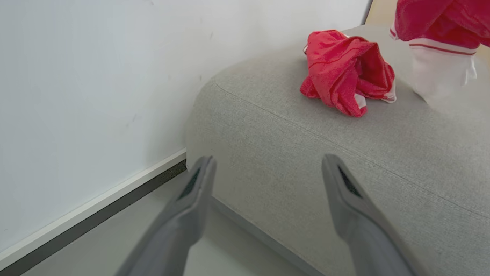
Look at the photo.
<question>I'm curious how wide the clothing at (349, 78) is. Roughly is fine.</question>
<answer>11 centimetres</answer>
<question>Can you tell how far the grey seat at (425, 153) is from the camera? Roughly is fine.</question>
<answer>36 centimetres</answer>
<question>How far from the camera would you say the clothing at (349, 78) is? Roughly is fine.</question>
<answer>38 centimetres</answer>
